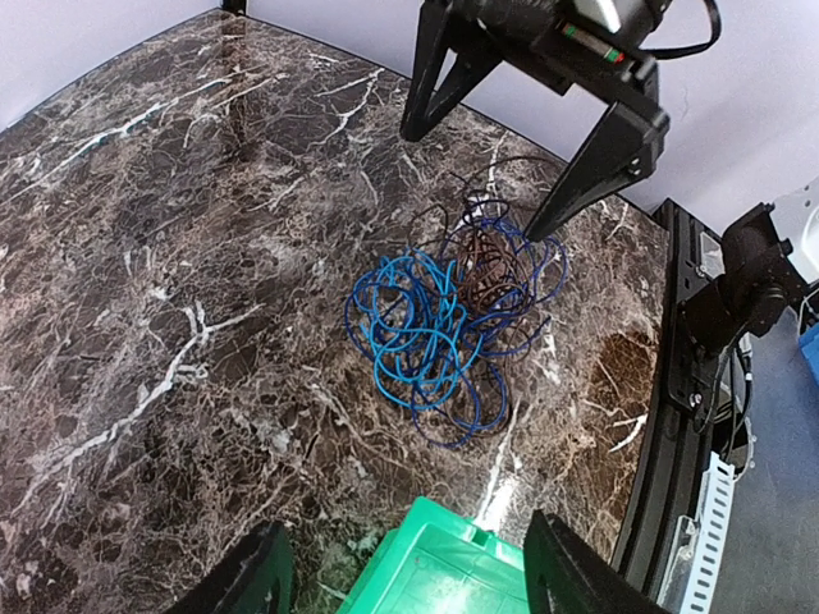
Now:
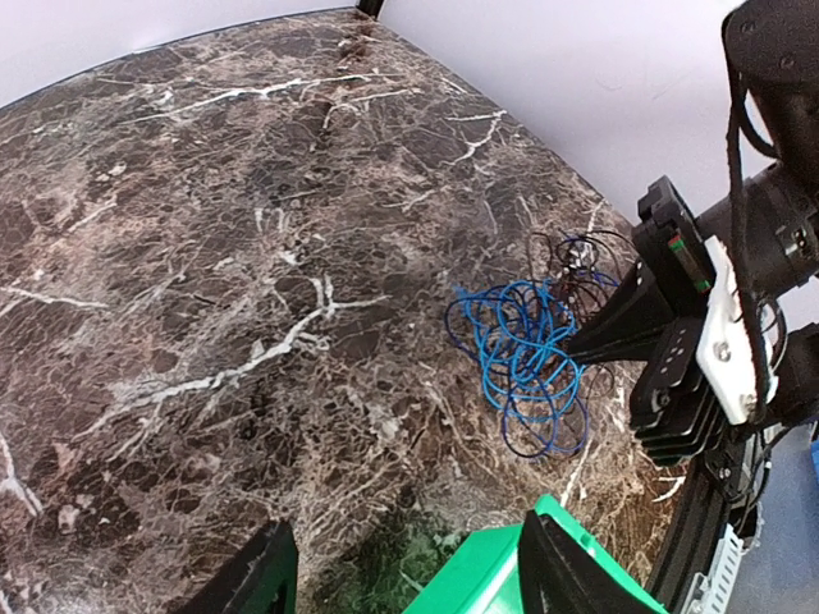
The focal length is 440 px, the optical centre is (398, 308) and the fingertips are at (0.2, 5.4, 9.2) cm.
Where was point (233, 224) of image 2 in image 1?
[105, 275]
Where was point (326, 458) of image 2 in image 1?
[223, 485]
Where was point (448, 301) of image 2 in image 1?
[327, 292]
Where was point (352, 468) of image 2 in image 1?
[250, 490]
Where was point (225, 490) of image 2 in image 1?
[140, 534]
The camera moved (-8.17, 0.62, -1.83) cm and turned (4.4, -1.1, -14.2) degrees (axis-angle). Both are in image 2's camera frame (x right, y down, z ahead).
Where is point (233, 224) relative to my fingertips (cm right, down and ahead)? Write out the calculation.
Match in image 1: (105, 275)
Lens distortion: too large to triangulate
Depth: about 30.2 cm
Right of the camera: about -12.1 cm
Down from the camera: about -6.2 cm
Offset = (right, down, depth) - fingertips = (-12.1, -6.2, 30.2) - (0.2, 5.4, 9.2) = (-12.3, -11.6, 21.0) cm
Between the fingers? no
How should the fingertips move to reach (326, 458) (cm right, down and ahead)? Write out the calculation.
Match in image 1: (223, 485)
Lens distortion: too large to triangulate
Depth: about 24.5 cm
Right of the camera: about -4.2 cm
Down from the camera: about 8.8 cm
Offset = (right, down, depth) - fingertips = (-4.2, 8.8, 24.5) - (0.2, 5.4, 9.2) = (-4.4, 3.4, 15.3) cm
Between the fingers? no
